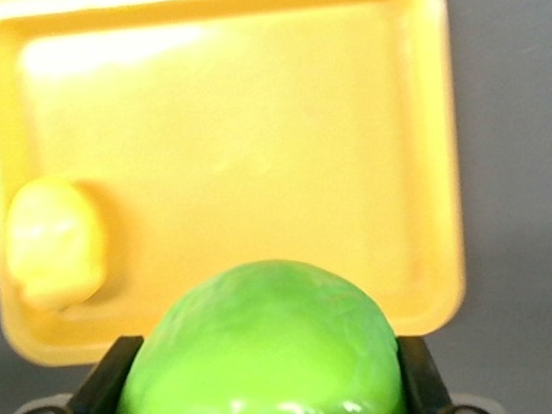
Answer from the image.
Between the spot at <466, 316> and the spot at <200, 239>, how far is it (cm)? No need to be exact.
21 cm

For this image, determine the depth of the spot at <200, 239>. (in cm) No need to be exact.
42 cm

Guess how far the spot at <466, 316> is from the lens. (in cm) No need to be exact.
42 cm

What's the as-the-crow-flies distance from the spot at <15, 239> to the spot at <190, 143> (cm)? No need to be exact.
13 cm

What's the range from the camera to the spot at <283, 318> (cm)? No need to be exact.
13 cm

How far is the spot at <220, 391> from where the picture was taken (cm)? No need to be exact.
12 cm

